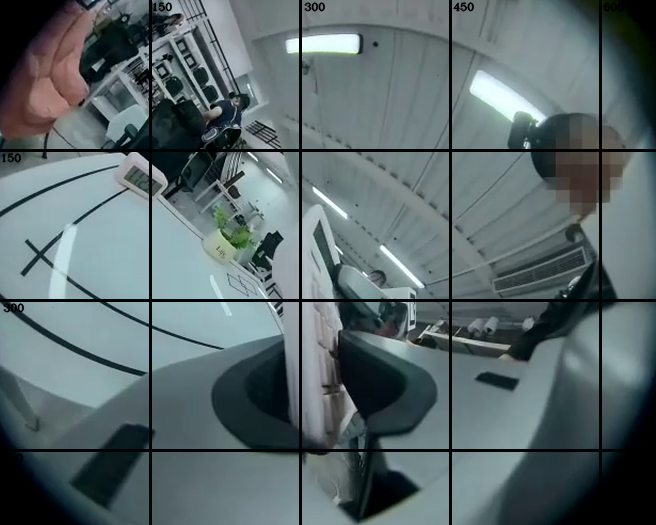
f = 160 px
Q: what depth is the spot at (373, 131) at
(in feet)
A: 6.0 feet.
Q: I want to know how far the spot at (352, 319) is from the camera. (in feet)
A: 0.6 feet.
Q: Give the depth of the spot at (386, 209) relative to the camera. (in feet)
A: 9.8 feet.
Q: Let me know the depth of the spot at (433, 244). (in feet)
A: 8.6 feet.
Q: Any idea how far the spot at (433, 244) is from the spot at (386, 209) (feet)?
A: 3.6 feet.
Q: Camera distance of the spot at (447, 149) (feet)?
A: 4.3 feet.
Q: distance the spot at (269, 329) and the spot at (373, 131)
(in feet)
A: 8.5 feet.
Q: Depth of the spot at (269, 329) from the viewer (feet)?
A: 1.7 feet.
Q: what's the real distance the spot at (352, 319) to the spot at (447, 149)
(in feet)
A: 7.0 feet.
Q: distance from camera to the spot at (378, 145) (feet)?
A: 6.5 feet.
